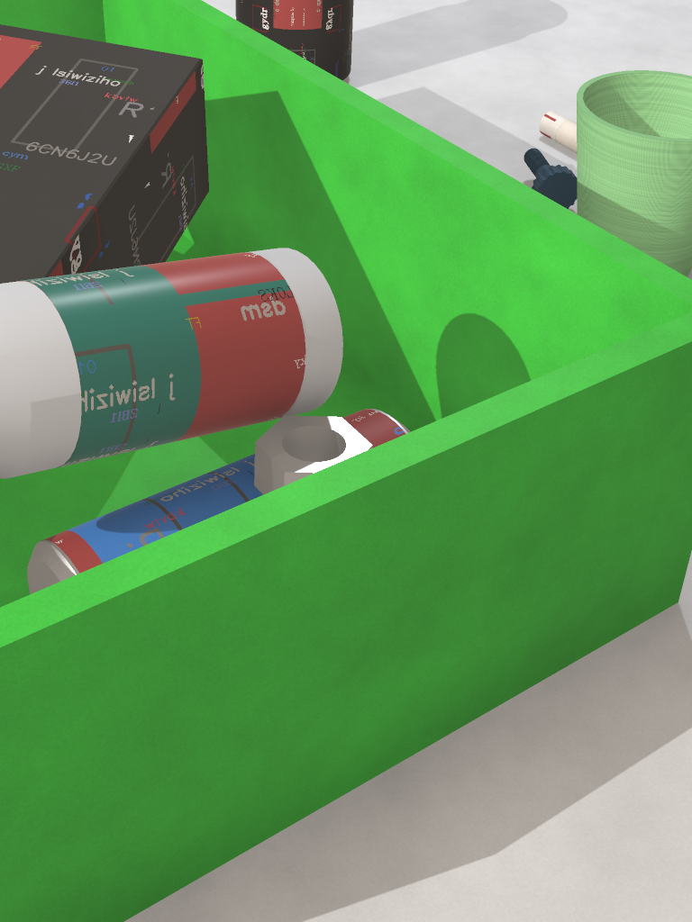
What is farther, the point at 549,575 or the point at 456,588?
the point at 549,575

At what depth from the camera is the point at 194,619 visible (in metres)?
0.323

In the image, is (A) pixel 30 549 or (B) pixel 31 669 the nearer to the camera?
(B) pixel 31 669

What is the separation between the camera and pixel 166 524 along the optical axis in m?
0.419

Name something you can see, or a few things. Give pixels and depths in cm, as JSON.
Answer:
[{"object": "cup", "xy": [636, 166], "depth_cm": 60.4}]

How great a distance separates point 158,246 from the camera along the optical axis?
0.524 metres

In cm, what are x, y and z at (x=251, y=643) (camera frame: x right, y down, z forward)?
(-2.4, 4.6, 34.1)

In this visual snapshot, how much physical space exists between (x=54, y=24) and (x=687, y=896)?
1.591ft

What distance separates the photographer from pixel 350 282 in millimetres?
562

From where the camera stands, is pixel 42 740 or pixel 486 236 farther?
pixel 486 236

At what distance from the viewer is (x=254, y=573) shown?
1.074ft

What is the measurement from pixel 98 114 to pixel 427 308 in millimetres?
143

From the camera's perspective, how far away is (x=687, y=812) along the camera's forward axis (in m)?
0.408

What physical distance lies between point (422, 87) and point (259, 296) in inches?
18.35

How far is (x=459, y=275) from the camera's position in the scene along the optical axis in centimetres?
49.9

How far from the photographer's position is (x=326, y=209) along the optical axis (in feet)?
1.828

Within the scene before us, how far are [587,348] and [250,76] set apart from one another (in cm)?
20.8

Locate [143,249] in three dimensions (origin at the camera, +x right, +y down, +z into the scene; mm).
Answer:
(-76, -80, 510)
